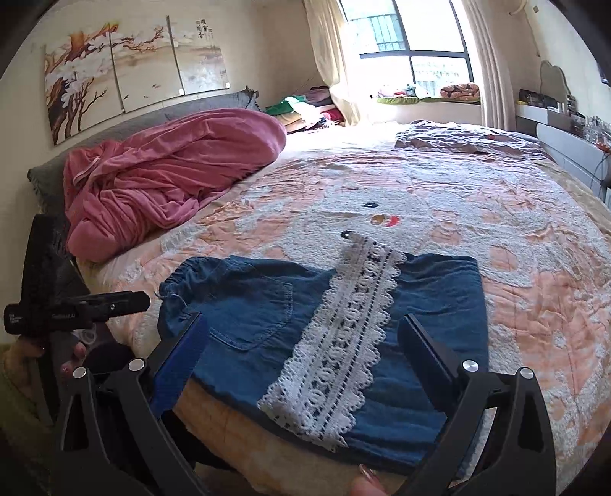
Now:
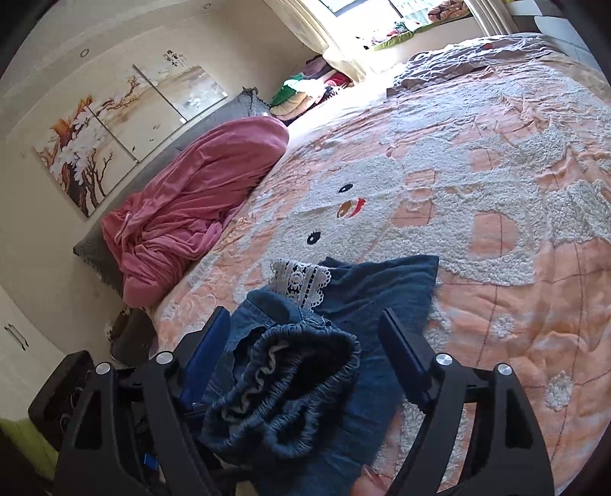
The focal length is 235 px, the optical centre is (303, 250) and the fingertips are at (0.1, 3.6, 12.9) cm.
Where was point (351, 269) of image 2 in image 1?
[420, 256]
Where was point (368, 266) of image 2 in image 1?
[435, 256]
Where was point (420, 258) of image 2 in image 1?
[470, 258]
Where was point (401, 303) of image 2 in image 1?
[468, 279]
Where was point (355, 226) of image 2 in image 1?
[397, 233]
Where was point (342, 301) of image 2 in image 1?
[415, 277]
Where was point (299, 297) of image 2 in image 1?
[379, 265]
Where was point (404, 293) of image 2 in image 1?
[469, 275]
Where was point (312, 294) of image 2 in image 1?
[388, 267]
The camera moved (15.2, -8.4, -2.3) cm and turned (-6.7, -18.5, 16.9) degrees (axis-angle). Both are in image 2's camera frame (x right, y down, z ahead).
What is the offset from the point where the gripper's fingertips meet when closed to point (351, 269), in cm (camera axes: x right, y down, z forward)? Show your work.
In image 1: (420, 256)
Lens distortion: too large to triangulate
Depth: about 20.8 cm
Right of the camera = (x - centre x) * depth / focal length = (351 - 303) * 20.8 / 235 = 4.2 cm
Down from the camera = (y - centre y) * depth / focal length = (269 - 250) * 20.8 / 235 = 1.7 cm
Offset = (right, down, depth) - fingertips = (4.2, 1.7, 20.8) - (0.1, 3.6, 12.9) = (4.1, -1.9, 7.9) cm
Would the fingertips close on that exact spot? no
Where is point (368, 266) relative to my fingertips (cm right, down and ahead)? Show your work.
In image 1: (435, 256)
Lens distortion: too large to triangulate
Depth: about 19.6 cm
Right of the camera: about 5.6 cm
Down from the camera: about 1.4 cm
Offset = (right, down, depth) - fingertips = (5.6, 1.4, 19.6) - (0.1, 3.6, 12.9) = (5.5, -2.2, 6.7) cm
Would the fingertips close on that exact spot? no
